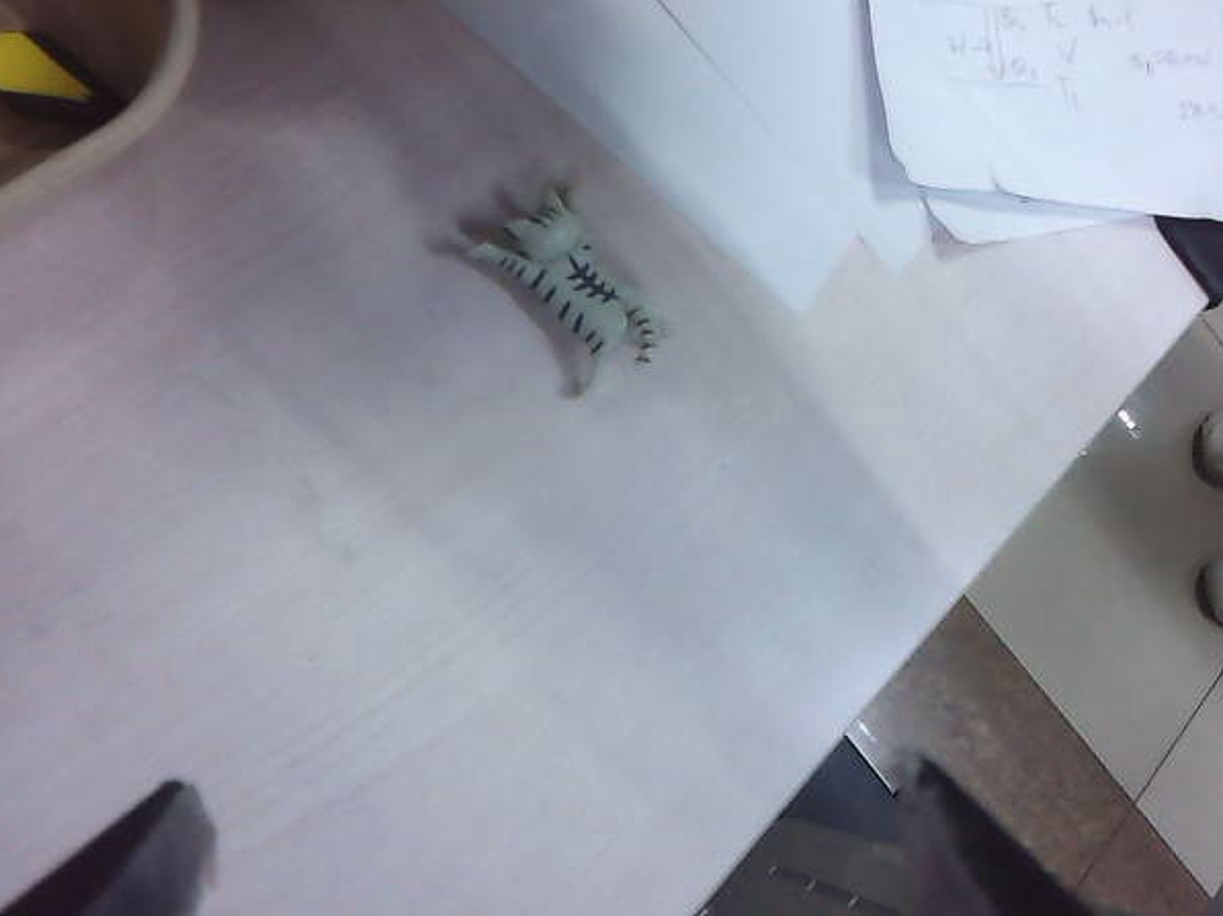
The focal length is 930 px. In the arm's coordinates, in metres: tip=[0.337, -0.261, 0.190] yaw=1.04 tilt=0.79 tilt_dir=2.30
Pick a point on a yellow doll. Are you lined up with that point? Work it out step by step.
Yellow doll: pixel (11, 70)
Where the gripper would land, going straight down: (418, 705)
Error right in the picture ~ -0.107 m
Error up in the picture ~ 0.145 m
Picture right, in the arm's axes = (cos(yaw), sin(yaw)) = (cos(1.04), sin(1.04)) = (0.506, 0.862)
Picture up, in the arm's axes = (-sin(yaw), cos(yaw)) = (-0.862, 0.506)
Move = error right * picture right + error up * picture up = -0.107 * (0.506, 0.862) + 0.145 * (-0.862, 0.506) = (-0.179, -0.019) m
New position = tip + move = (0.337, -0.261) + (-0.179, -0.019) = (0.158, -0.280) m
Distance to move = sqrt((-0.179)**2 + (-0.019)**2) = 0.180 m
Lined up (within 0.02 m)? 0.180 >= 0.02, so no
